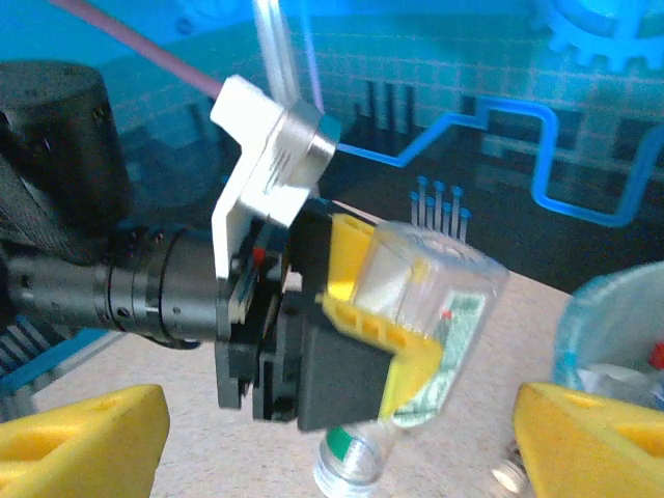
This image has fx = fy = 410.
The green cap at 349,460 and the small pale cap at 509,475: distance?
12.7 inches
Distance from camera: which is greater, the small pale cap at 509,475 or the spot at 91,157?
the small pale cap at 509,475
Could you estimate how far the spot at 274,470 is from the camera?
19.9 inches
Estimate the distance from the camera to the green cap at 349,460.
8.3 inches
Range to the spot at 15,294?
7.6 inches
